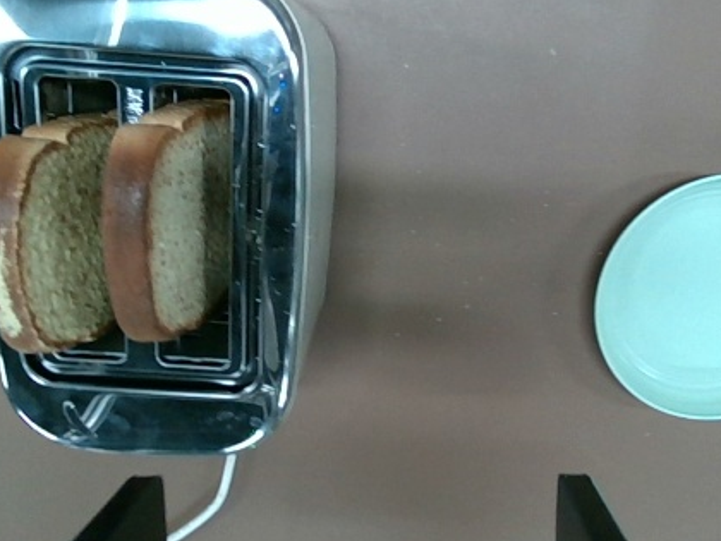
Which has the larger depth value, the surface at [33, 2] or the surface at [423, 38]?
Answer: The surface at [423, 38]
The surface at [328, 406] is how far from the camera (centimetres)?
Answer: 55.3 cm
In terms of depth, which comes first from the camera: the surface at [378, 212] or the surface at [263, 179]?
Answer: The surface at [263, 179]
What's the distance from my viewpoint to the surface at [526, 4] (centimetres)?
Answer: 44.8 cm
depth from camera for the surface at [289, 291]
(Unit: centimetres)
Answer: 33.2 cm
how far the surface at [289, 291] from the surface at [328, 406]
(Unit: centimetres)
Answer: 24.3 cm
